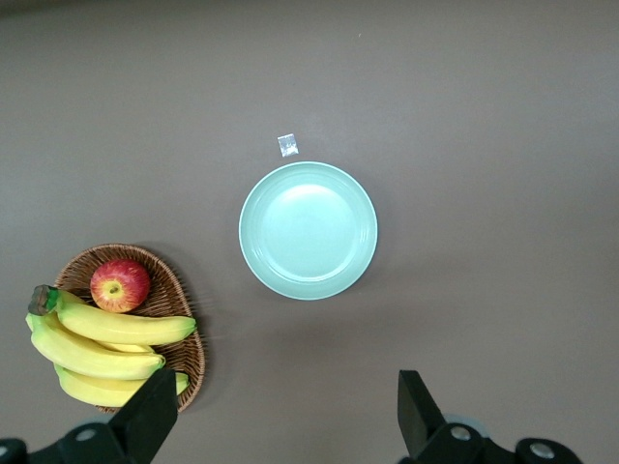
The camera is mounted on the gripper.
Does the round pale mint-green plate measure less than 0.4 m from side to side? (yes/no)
yes
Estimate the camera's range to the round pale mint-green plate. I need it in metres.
0.547 m
